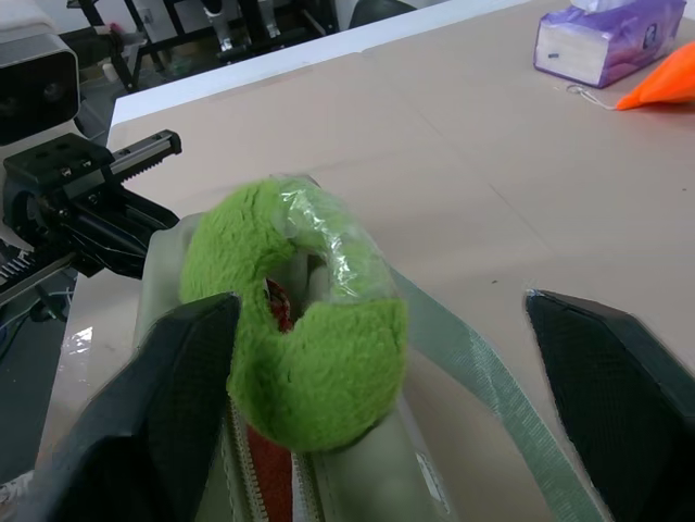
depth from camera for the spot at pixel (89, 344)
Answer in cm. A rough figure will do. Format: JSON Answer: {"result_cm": 31}
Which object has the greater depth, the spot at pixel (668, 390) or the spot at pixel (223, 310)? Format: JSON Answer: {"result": "spot at pixel (223, 310)"}
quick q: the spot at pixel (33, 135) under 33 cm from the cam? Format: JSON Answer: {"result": true}
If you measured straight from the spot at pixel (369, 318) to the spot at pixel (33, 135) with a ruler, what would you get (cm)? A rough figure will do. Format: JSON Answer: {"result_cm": 18}
